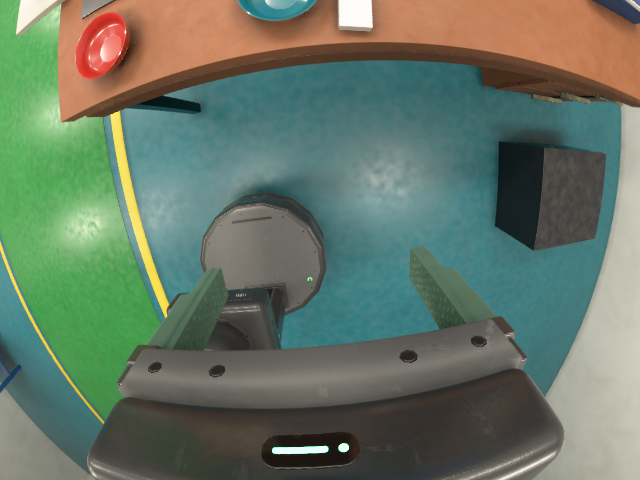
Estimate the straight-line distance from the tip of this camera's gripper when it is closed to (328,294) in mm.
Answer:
1389

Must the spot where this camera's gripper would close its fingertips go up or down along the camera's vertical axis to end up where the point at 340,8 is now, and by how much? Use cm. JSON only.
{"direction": "up", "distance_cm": 43.1}

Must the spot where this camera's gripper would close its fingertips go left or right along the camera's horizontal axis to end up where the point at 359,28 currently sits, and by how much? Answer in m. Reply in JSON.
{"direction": "right", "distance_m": 0.073}

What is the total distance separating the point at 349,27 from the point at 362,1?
61 millimetres

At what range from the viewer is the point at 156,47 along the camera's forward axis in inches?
16.13

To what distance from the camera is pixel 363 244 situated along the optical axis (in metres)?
1.421

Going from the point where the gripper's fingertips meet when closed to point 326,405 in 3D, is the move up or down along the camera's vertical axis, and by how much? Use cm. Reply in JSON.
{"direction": "down", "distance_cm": 1.8}

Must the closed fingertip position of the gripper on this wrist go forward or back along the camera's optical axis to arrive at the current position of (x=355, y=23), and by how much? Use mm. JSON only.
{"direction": "forward", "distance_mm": 234}

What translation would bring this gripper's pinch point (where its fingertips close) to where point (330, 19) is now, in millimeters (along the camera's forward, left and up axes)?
(249, -22, 426)

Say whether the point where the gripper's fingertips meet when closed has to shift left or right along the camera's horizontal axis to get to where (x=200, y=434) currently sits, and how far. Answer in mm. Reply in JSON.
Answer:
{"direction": "left", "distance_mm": 23}

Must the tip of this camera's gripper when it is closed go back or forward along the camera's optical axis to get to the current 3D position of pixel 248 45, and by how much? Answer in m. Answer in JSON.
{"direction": "forward", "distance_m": 0.263}

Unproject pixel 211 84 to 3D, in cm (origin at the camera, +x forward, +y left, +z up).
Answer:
(111.2, 50.4, 72.2)

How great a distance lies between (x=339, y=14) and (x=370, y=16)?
56 millimetres

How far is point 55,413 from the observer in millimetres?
2304

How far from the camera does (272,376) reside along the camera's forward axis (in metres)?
0.065

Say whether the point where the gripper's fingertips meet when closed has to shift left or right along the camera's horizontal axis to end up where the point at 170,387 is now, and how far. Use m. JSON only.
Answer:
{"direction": "left", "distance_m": 0.037}

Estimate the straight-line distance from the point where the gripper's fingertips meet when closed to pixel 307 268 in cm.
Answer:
102.6

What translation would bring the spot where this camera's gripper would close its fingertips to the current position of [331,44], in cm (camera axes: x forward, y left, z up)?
(27.1, -2.3, 37.8)

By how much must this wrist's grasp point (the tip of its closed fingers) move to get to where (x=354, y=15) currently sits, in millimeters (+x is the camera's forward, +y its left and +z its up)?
(227, -63, 418)

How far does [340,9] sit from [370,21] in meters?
0.058
